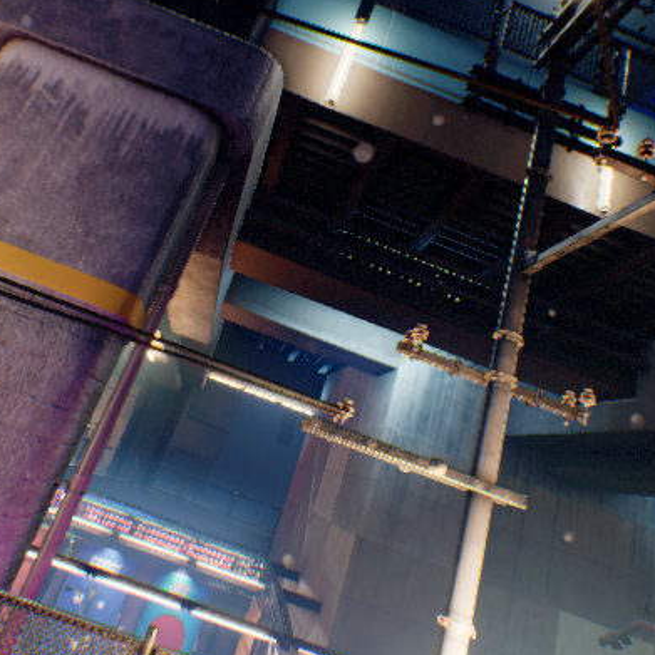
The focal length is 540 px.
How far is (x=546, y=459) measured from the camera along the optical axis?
57.8 ft

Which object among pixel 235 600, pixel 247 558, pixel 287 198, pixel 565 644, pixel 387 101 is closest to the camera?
pixel 387 101

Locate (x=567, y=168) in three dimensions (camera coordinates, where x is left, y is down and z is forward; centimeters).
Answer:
(-422, -286, 940)

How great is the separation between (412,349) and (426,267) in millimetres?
7611

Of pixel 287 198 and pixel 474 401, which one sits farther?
pixel 474 401

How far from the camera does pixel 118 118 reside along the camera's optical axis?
22.6ft

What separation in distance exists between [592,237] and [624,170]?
2.55ft

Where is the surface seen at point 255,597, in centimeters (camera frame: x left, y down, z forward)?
(280, 991, 2188)

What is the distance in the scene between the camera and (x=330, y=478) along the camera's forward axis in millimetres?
20717

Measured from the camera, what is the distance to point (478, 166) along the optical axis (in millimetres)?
8984

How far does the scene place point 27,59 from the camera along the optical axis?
6.75m

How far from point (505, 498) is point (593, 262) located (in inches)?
319

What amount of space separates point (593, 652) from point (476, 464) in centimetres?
1582

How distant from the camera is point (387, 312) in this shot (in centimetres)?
1274

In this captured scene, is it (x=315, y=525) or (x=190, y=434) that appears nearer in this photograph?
(x=315, y=525)

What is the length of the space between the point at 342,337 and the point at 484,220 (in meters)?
7.36

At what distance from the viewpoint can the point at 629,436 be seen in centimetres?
1301

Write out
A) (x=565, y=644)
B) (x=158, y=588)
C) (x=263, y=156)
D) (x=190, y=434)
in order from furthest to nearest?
(x=190, y=434)
(x=565, y=644)
(x=158, y=588)
(x=263, y=156)

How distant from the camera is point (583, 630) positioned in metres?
17.1

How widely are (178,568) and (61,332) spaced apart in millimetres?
22452

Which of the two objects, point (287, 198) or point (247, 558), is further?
point (247, 558)

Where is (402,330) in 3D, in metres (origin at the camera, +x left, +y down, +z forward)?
(-1.85, -0.01, 13.69)

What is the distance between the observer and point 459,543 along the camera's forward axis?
180 inches
